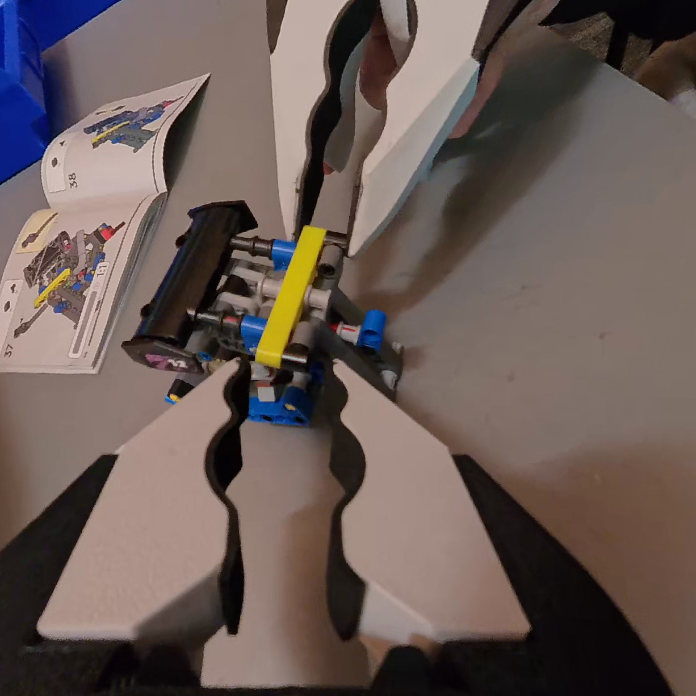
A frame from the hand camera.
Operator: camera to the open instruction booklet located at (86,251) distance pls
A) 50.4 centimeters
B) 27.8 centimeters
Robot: B) 27.8 centimeters
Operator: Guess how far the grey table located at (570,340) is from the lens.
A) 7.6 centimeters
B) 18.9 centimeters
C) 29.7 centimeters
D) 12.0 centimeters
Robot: B) 18.9 centimeters
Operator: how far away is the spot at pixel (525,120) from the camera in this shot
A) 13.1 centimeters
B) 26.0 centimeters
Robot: B) 26.0 centimeters
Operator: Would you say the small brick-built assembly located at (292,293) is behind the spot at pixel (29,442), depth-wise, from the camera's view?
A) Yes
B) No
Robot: B) No
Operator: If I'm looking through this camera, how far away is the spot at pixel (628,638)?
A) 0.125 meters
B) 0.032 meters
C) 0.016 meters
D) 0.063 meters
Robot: D) 0.063 meters
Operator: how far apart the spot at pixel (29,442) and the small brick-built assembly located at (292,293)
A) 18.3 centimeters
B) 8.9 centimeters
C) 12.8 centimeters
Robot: A) 18.3 centimeters
